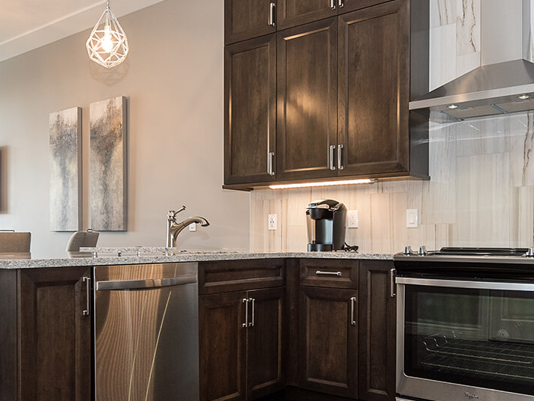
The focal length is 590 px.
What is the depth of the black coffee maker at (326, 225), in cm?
356.6
